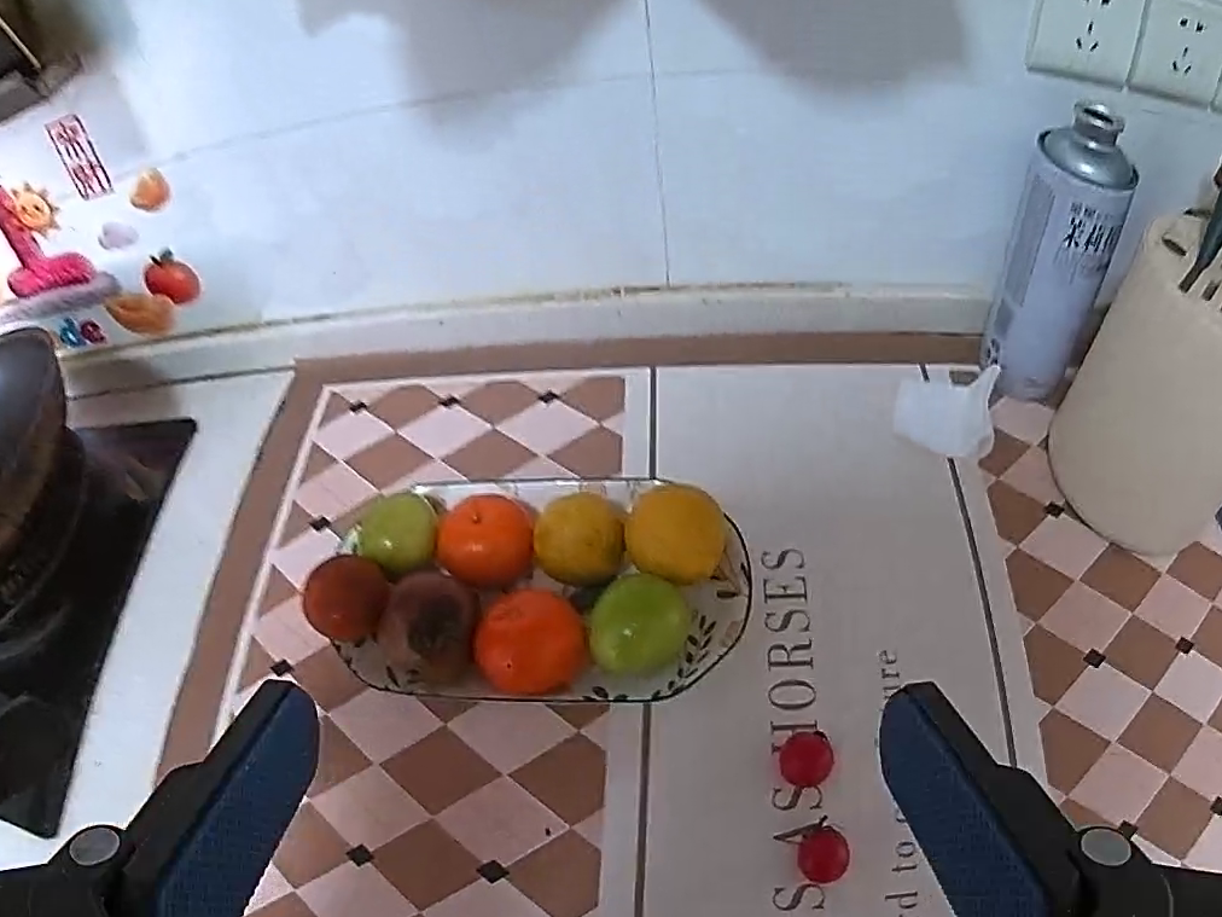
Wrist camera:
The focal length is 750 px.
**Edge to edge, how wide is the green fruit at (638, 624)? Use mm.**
54 millimetres

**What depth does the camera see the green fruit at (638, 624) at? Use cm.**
40.3 centimetres

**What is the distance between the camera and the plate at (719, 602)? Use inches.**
17.6 inches

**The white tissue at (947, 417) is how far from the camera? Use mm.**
517 millimetres

